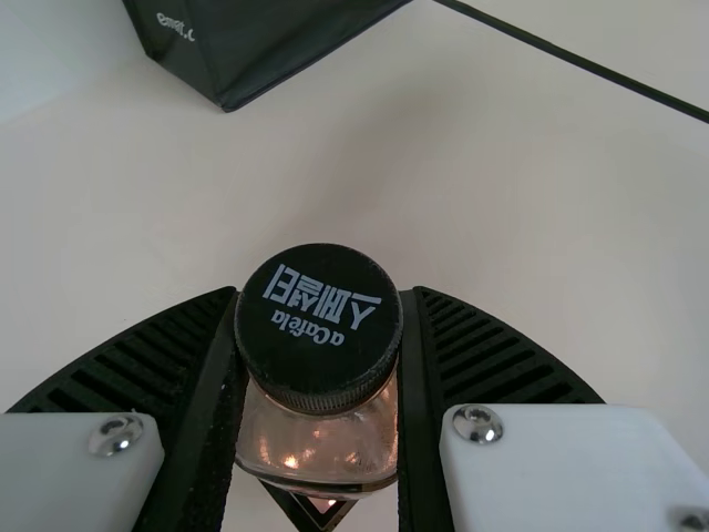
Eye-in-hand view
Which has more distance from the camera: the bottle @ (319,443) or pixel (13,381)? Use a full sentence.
Ranking pixel (13,381) and the bottle @ (319,443) by depth, the farther comes out as pixel (13,381).
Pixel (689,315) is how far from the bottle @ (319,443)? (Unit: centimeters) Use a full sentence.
A string stretched from the bottle @ (319,443) to pixel (689,315) would measure 28.9 cm.
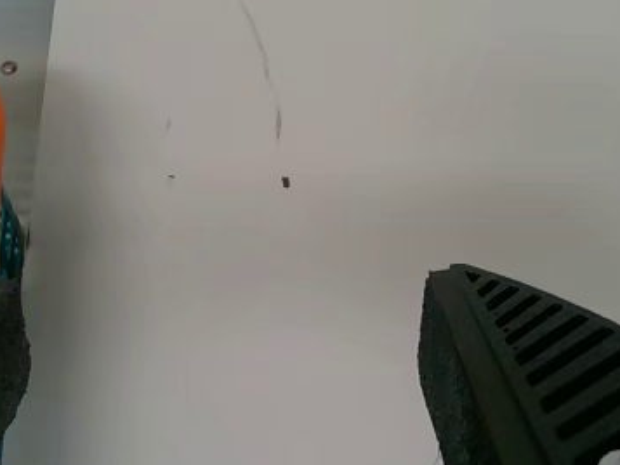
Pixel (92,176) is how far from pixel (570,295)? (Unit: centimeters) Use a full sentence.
A string stretched from pixel (570,295) to pixel (92,176) would measure 24.2 cm.
